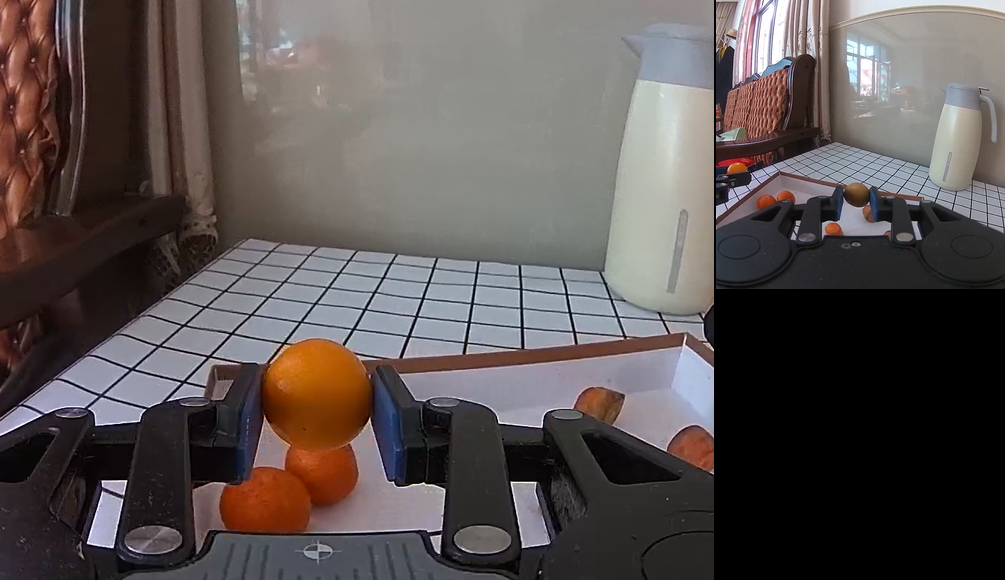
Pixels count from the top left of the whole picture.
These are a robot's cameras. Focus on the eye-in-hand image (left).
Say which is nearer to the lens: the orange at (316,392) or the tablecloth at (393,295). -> orange
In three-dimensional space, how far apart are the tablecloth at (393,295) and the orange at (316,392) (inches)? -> 16.1
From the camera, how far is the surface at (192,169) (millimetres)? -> 676
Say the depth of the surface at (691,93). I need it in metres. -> 0.420
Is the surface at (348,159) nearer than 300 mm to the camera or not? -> no
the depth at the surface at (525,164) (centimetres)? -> 61.3
